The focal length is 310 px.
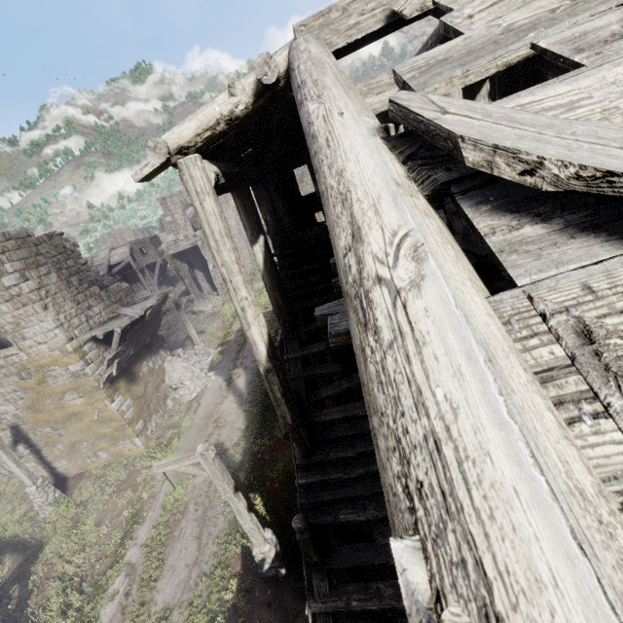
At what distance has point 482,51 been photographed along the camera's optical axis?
2252mm

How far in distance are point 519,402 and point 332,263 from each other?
4.89 meters

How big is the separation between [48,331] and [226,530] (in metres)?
10.7

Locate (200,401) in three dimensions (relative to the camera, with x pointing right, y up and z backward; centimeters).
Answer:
(-627, -507, -1753)

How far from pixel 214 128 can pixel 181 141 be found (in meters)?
0.52

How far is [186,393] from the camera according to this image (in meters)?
18.5

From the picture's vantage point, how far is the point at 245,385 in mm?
17359

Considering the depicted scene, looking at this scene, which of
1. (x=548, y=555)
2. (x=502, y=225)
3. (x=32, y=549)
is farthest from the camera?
(x=32, y=549)

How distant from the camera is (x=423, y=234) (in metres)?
1.23

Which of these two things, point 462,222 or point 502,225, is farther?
point 462,222

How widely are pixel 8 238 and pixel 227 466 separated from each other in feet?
41.1

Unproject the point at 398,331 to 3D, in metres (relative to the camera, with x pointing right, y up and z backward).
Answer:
(0.29, -0.07, -1.02)

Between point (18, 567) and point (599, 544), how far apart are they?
65.2 feet

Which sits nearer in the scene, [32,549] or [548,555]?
[548,555]

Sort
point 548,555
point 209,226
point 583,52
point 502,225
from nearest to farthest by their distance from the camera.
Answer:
point 548,555, point 502,225, point 583,52, point 209,226

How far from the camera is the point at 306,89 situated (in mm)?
2867

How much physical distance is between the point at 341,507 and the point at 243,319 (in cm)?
419

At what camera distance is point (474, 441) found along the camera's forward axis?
737 mm

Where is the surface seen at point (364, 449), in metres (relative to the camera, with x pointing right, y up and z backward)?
(1.09, -2.82, -6.39)

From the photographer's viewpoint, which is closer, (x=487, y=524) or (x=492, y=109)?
(x=487, y=524)

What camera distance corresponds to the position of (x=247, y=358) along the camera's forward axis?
786 inches

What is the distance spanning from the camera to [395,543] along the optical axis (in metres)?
0.76

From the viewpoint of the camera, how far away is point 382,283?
1.17m
